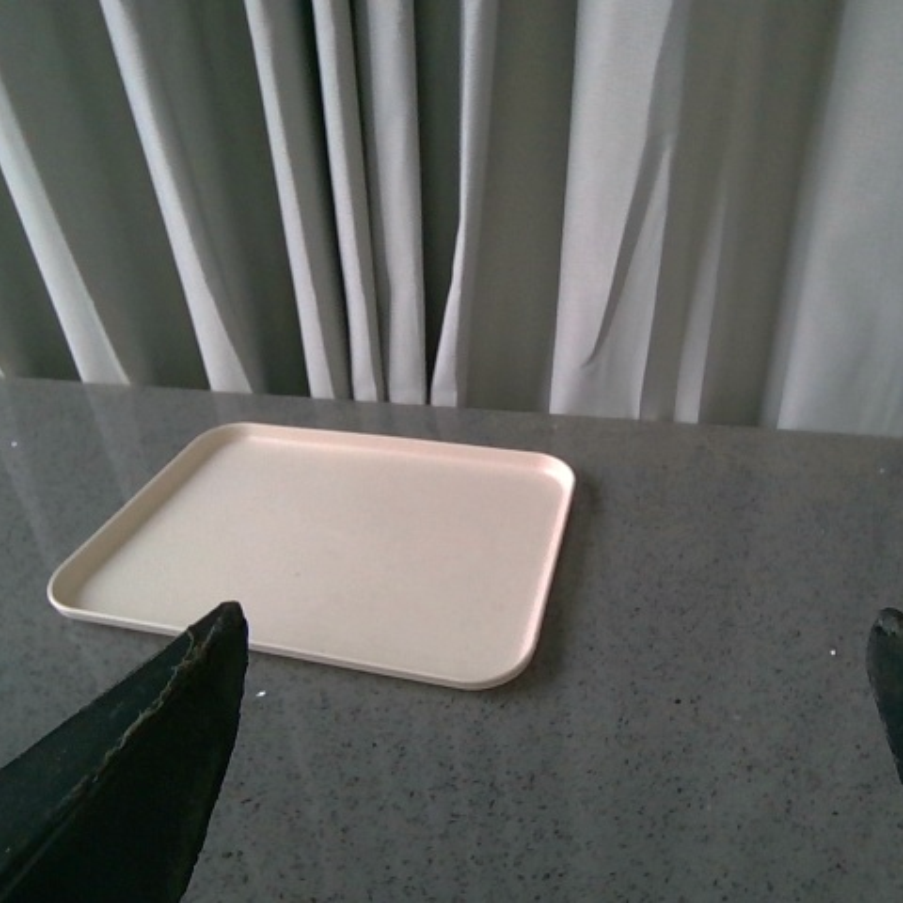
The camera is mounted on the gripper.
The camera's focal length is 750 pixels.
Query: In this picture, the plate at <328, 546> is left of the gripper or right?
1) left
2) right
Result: 1) left
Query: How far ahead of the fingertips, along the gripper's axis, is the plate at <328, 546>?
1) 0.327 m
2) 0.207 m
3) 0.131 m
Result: 1) 0.327 m
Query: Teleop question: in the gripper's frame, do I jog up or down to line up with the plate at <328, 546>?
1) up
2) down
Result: 2) down
